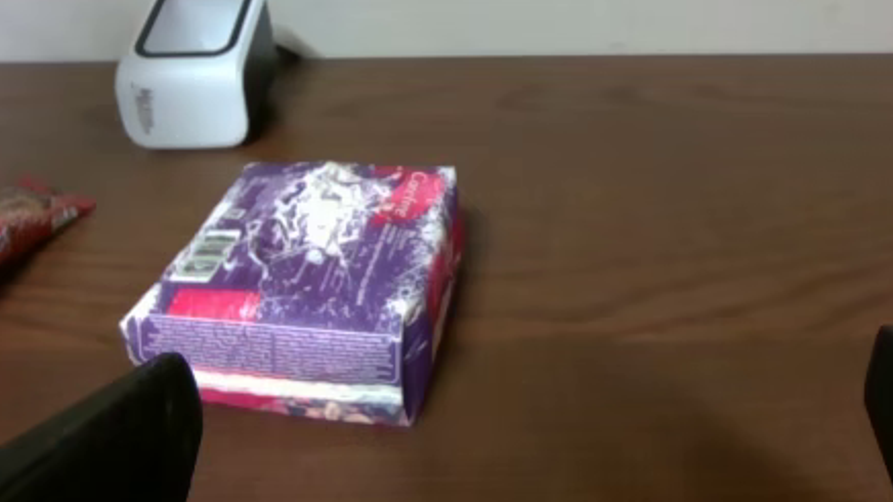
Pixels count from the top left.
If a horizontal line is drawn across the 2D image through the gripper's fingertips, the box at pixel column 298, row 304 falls above it.
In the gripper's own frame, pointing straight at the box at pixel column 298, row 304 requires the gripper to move down.
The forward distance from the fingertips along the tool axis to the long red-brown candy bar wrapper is 249 mm.
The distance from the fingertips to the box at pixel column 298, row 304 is 187 mm.
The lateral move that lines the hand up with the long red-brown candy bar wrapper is 275 mm left.
